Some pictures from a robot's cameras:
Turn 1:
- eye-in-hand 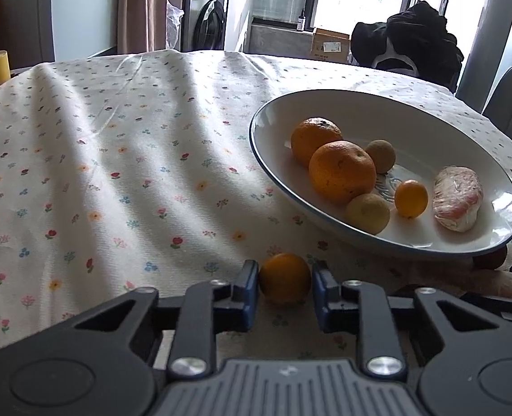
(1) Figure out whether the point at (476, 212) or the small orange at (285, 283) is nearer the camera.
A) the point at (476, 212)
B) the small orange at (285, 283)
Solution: B) the small orange at (285, 283)
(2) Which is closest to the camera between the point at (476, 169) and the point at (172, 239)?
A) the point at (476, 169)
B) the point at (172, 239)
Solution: B) the point at (172, 239)
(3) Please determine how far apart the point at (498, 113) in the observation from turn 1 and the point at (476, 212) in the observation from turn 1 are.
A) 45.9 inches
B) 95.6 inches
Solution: A) 45.9 inches
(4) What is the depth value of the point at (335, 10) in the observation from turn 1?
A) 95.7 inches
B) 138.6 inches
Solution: A) 95.7 inches
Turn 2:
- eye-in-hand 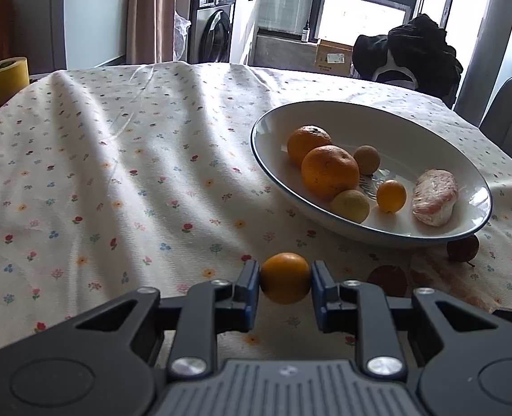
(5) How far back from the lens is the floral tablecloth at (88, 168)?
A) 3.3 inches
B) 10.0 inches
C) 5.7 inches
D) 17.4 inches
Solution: B) 10.0 inches
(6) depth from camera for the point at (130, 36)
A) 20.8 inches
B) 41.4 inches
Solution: B) 41.4 inches
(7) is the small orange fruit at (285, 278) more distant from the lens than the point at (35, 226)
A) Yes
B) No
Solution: B) No
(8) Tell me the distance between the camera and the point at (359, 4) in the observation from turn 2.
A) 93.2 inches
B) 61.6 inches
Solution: A) 93.2 inches
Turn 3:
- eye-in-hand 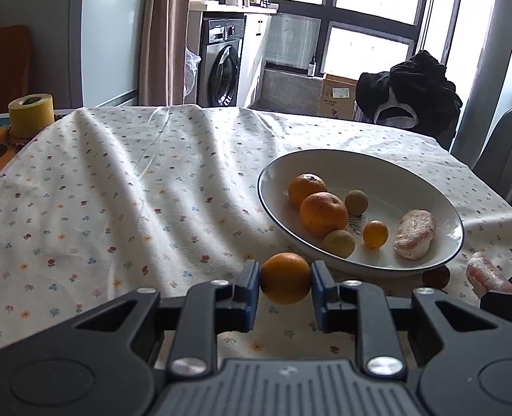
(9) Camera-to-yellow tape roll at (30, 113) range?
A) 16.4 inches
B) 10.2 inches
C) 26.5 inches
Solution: A) 16.4 inches
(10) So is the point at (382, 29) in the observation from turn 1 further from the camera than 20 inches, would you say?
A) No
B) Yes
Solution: B) Yes
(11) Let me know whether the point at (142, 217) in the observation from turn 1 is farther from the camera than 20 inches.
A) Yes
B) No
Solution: B) No
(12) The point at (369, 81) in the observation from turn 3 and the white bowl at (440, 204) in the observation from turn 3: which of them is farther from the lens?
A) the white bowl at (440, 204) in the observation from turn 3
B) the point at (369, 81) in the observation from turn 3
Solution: B) the point at (369, 81) in the observation from turn 3
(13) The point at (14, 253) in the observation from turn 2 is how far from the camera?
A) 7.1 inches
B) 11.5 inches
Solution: A) 7.1 inches
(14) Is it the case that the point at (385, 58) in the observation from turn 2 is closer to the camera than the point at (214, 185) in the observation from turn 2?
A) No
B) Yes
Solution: A) No
